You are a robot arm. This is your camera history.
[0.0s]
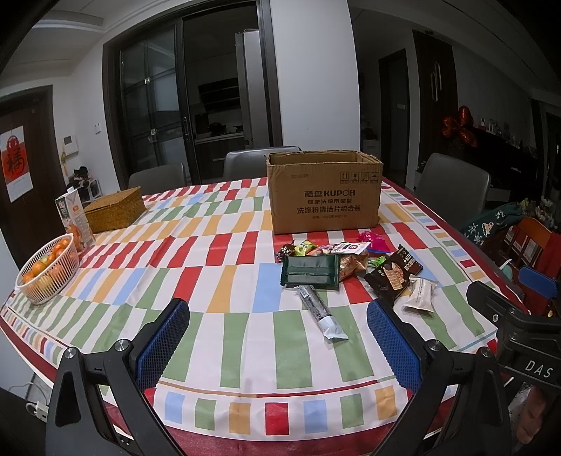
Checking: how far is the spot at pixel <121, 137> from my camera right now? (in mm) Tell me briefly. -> 1476 mm from the camera.
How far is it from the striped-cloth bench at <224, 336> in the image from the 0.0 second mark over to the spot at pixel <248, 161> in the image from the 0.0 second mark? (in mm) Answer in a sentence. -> It comes to 852 mm.
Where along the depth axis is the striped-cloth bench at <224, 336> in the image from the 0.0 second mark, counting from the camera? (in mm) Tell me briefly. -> 256 mm.
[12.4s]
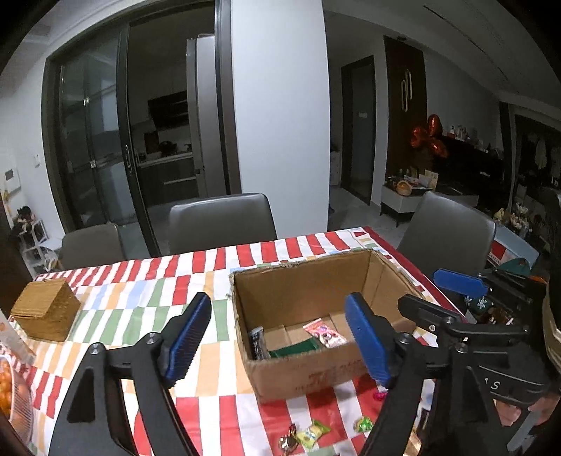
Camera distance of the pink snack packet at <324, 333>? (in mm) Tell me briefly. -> Estimated at 336 mm.
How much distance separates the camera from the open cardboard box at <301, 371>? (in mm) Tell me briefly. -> 200 mm, roughly.
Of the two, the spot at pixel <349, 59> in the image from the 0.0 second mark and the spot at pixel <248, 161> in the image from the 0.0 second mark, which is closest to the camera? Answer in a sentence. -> The closer one is the spot at pixel <248, 161> in the image from the 0.0 second mark.
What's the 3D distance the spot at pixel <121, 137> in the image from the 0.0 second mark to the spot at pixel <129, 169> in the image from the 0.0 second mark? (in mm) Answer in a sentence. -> That's roughly 350 mm.
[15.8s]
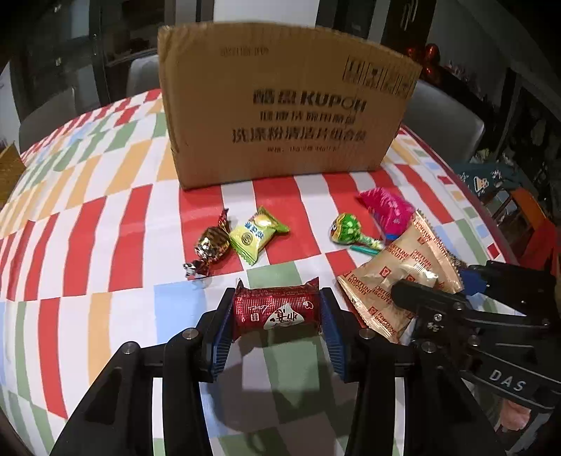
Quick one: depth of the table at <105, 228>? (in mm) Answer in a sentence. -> The table at <105, 228> sits about 160 mm away.
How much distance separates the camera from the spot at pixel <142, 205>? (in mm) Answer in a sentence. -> I'd say 180 mm.
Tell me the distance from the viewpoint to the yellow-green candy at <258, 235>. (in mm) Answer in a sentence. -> Its depth is about 160 mm.
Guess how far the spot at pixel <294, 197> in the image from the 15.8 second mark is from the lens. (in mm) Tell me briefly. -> 203 mm, roughly.
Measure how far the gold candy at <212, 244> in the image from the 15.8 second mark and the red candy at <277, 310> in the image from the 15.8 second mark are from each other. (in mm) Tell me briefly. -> approx 67 mm
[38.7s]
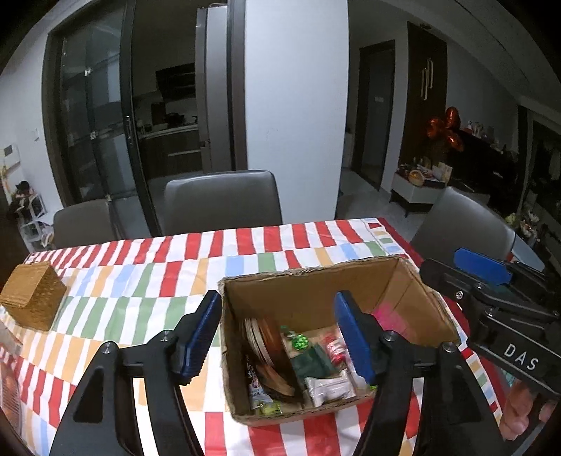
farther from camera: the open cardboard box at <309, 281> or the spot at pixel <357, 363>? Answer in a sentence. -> The open cardboard box at <309, 281> is the farther one.
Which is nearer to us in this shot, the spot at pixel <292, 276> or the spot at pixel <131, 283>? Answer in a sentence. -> The spot at pixel <292, 276> is closer.
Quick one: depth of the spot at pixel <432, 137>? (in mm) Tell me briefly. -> 1817 mm or so.
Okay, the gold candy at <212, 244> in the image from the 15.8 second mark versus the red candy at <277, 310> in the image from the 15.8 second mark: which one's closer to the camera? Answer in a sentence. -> The red candy is closer.
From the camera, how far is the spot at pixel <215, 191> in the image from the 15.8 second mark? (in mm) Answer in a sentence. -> The depth is 198 mm.
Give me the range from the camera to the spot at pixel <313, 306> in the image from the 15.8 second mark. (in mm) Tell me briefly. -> Approximately 111 mm.
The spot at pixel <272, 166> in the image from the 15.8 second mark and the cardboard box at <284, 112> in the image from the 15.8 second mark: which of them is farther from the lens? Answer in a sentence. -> My answer is the spot at pixel <272, 166> in the image from the 15.8 second mark.
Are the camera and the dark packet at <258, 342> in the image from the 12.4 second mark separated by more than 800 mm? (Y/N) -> N
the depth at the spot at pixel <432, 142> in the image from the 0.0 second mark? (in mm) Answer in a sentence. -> The depth is 1994 mm.
